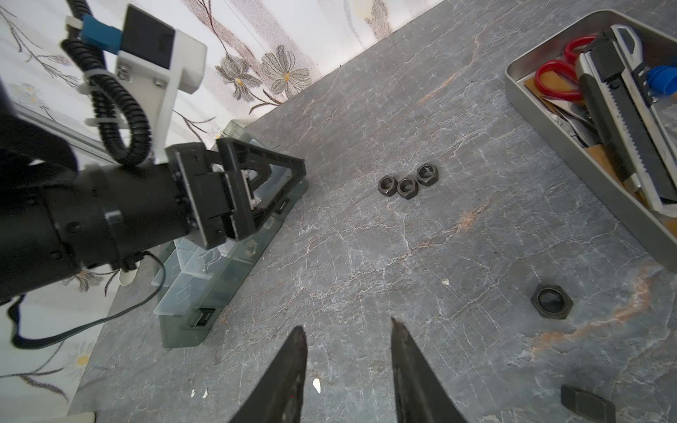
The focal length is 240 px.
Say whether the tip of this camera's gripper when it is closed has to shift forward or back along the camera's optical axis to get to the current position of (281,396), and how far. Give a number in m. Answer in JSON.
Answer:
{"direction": "back", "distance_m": 0.030}

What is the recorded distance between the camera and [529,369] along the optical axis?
16.8 centimetres

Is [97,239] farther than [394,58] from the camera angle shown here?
No

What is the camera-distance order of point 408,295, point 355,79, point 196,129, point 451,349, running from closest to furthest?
point 451,349, point 408,295, point 355,79, point 196,129

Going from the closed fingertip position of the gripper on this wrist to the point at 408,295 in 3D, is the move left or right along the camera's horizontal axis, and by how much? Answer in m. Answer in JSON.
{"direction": "right", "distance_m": 0.060}

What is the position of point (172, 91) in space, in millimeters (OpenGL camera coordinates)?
(-122, 73, -166)

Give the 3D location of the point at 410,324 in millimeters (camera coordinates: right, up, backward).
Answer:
(58, -104, -220)

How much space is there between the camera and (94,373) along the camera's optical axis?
0.52m

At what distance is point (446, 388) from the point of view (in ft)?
0.62

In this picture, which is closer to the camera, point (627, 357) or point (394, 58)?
point (627, 357)

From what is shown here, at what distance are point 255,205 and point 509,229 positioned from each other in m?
0.21

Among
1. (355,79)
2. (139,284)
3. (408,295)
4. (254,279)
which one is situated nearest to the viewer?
(408,295)

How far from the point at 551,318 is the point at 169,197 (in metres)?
0.28

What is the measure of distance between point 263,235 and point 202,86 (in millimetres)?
411

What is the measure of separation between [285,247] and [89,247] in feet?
0.73

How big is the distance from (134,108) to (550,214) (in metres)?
0.31

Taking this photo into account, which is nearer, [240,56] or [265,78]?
[240,56]

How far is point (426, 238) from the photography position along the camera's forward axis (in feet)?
0.80

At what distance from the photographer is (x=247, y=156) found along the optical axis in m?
0.18

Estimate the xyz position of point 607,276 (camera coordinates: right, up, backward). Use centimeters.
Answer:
(17.9, -4.8, -16.5)

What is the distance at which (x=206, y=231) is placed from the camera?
6.26 inches

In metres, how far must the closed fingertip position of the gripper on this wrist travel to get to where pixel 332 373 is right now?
0.18

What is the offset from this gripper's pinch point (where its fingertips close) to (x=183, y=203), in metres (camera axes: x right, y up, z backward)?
(-0.114, 0.050, -0.073)

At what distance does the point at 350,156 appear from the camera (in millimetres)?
349

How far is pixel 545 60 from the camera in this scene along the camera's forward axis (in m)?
0.24

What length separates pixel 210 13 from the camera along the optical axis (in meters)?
0.43

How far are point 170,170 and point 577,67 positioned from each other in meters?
0.33
